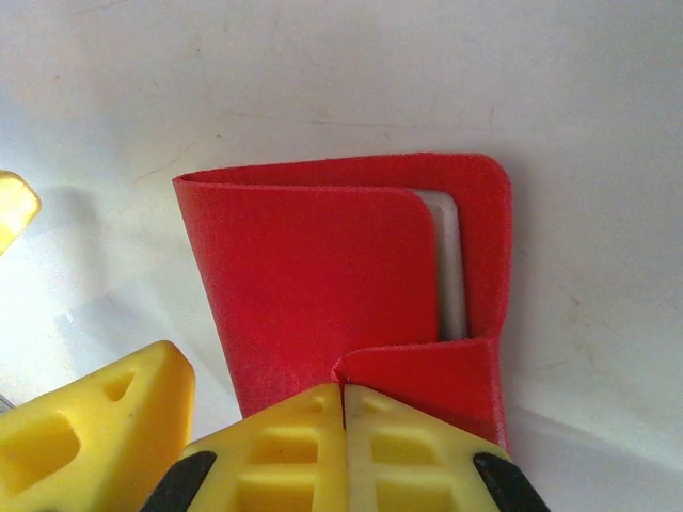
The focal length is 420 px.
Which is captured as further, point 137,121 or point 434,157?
point 137,121

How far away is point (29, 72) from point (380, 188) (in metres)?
0.15

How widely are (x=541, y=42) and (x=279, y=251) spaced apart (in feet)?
0.20

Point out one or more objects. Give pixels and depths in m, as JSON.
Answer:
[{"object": "card holder", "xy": [321, 277], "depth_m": 0.090}]

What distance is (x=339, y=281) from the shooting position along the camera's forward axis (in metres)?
0.09

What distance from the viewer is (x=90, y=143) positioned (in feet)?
0.47

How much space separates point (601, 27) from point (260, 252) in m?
0.07

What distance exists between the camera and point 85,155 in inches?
5.81

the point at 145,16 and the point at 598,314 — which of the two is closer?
the point at 598,314

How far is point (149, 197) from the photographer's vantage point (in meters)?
0.14

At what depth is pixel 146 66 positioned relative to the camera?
11.3 cm

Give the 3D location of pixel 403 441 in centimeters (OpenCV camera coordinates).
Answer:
(1.1, 3.2, 7.2)

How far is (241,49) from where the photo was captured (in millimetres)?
94

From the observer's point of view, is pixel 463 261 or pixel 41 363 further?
pixel 41 363

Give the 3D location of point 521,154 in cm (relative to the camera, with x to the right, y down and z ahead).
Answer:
(3.1, -1.7, 7.1)

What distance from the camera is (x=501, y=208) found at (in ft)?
0.23

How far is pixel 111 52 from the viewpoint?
0.12 m

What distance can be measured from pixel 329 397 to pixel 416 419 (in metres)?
0.02
